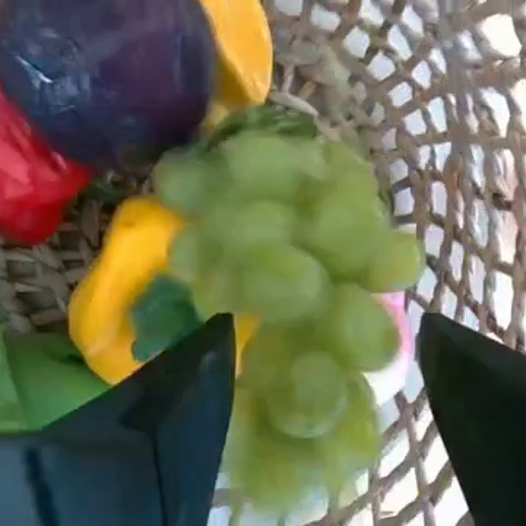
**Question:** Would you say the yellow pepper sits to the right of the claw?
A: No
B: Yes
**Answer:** A

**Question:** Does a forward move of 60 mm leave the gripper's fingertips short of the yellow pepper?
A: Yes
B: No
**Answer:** B

